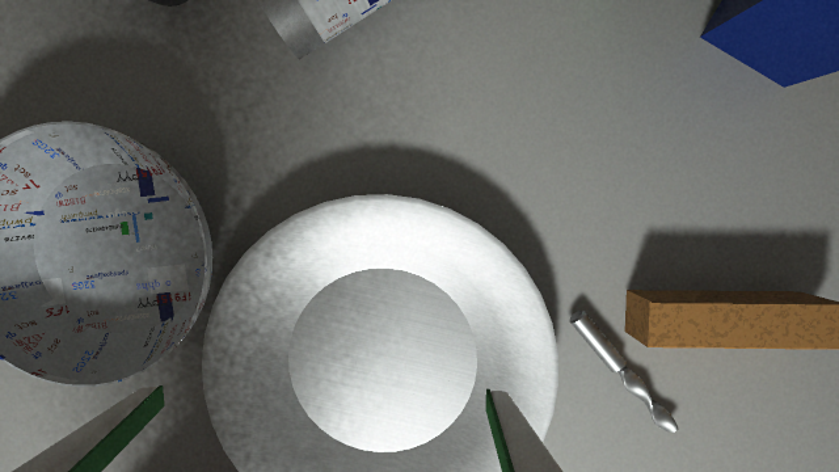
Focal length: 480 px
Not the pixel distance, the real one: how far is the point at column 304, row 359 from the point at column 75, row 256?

13.4 cm.

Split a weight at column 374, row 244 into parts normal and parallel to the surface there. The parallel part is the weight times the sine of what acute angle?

25°.

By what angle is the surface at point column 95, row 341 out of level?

51°.

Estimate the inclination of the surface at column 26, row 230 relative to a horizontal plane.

49°.

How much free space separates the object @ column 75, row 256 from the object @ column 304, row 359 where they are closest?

0.4 cm.

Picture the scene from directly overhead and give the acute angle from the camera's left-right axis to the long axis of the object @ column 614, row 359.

50°.

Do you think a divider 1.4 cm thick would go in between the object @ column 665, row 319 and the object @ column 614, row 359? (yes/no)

No.

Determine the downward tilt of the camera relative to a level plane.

85°.

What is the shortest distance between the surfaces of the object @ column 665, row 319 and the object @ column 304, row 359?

4.2 cm.

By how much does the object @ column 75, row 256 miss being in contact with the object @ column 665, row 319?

21.0 cm.

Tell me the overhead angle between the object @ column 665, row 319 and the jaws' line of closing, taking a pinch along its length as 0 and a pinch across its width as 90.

1°.

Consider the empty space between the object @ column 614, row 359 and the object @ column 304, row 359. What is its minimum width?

1.9 cm.

